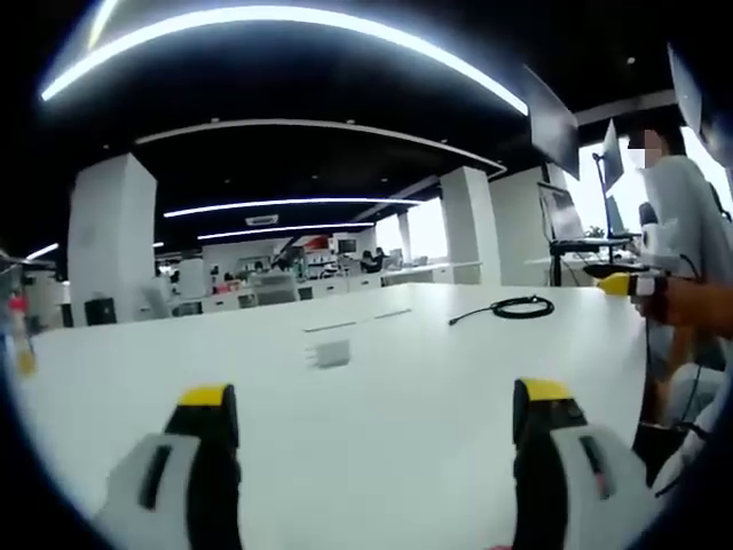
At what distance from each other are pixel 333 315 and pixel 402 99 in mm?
2806

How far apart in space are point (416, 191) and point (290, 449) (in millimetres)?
6029

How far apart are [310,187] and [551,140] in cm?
463.6

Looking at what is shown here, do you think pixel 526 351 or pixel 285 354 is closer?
pixel 526 351

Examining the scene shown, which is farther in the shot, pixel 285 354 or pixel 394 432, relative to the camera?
pixel 285 354

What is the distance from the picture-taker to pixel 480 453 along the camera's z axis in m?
0.12

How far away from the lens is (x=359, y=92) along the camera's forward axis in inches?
84.61

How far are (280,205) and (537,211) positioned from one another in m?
5.61

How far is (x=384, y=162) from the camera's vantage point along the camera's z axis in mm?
4022

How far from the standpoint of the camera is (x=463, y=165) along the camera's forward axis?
14.085 feet

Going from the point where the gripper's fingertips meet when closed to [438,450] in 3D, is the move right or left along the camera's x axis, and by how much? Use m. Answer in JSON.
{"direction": "right", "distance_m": 0.052}

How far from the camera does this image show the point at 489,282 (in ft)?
13.85

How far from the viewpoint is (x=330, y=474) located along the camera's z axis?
12.1 centimetres

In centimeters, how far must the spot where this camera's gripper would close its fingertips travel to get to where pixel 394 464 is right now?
8.6

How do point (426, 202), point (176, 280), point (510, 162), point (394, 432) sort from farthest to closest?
1. point (426, 202)
2. point (510, 162)
3. point (176, 280)
4. point (394, 432)

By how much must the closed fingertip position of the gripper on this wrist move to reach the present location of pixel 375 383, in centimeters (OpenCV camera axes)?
(0.7, 8.0, 14.1)

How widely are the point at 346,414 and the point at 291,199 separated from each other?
523.3 centimetres

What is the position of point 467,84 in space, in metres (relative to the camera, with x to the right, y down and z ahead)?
(1.147, -2.238, 2.021)

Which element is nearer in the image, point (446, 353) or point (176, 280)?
point (446, 353)

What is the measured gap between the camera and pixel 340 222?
6.10 m

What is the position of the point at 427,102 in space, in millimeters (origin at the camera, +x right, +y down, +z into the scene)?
(717, -2158, 2427)

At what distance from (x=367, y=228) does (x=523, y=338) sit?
6.15m

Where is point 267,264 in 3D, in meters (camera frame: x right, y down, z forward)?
(-2.583, -0.232, 5.630)

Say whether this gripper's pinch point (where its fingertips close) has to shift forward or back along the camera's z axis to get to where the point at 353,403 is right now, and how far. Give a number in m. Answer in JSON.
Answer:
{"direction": "forward", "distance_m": 0.099}

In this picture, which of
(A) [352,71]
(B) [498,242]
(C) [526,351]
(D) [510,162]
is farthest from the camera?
(B) [498,242]

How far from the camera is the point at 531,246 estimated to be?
4.17 meters

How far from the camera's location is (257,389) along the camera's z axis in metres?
0.26
